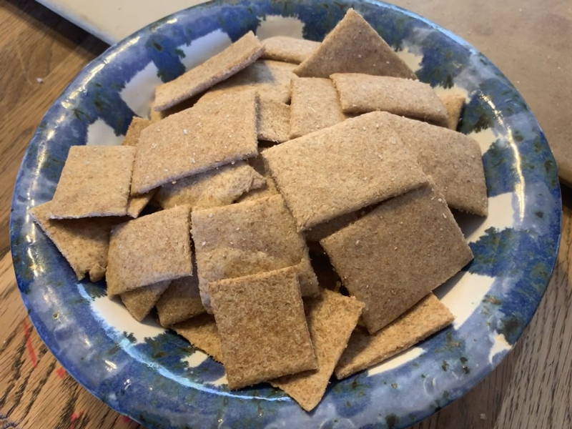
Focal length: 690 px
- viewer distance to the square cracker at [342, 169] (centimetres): 23.3
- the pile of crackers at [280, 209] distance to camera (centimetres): 23.2
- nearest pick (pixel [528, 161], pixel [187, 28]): pixel [528, 161]
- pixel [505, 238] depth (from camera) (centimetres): 23.6
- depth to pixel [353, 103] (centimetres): 25.2
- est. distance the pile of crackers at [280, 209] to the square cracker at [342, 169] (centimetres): 2.5
